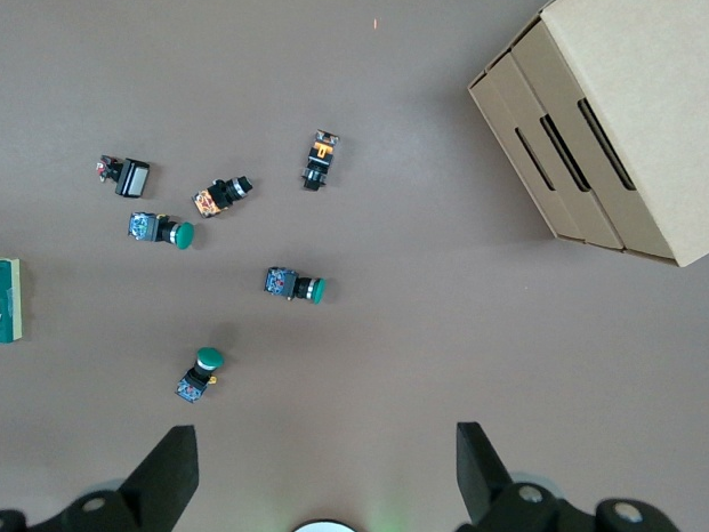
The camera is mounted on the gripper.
Which is closer to where the photo was taken from, the spot at pixel (396,125) or the spot at pixel (53,450)? Tell me briefly. Answer: The spot at pixel (396,125) is nearer the lens.
Depth reading at the spot at pixel (266,262) in m? Tell me briefly. Answer: Close to 0.632 m.
How much is the distance from the spot at pixel (266,262) to the spot at pixel (55,388) in m? Tell me briefly. Answer: It comes to 0.388 m.
Ranking the spot at pixel (55,388) and the spot at pixel (332,38) by distance from the camera, which comes out farther? Tell me briefly. Answer: The spot at pixel (55,388) is the farther one.
Any idea how far the spot at pixel (332,38) is from the spot at pixel (430,348) in m? Tell me briefly. Answer: approx 0.450 m
What's the depth to the spot at pixel (466,208) in m? Tell me briefly. Answer: I'd estimate 0.614 m.
Checking: how far is the spot at pixel (430,348) from my camera right now in m? Tell me briefly. Answer: I'd estimate 0.650 m.
